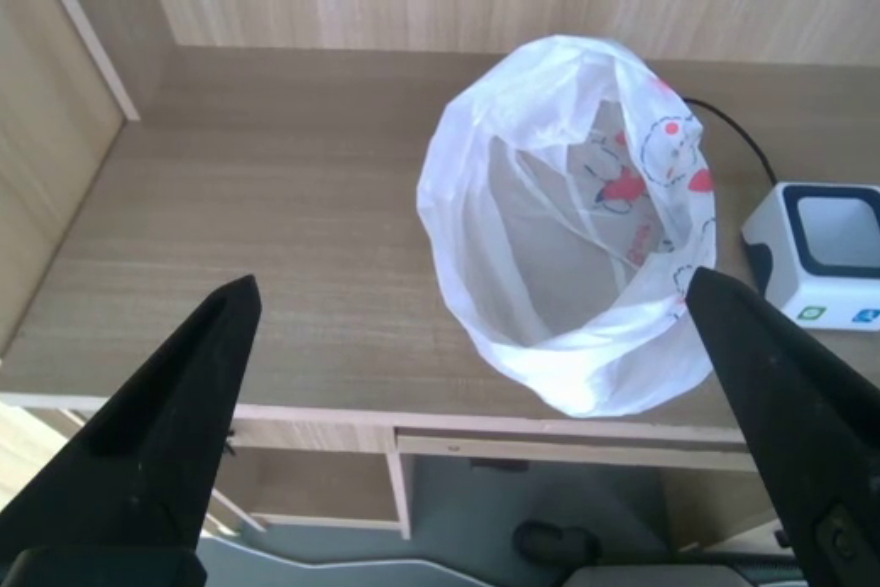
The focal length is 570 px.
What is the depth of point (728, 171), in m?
0.575
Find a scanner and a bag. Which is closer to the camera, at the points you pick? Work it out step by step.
Scanner: at (830, 252), depth ≈ 44.6 cm
Bag: at (572, 220), depth ≈ 53.2 cm
Compare the depths: 44.6 < 53.2
Closer to the camera: scanner
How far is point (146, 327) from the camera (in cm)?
47.4
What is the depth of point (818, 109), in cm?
62.9
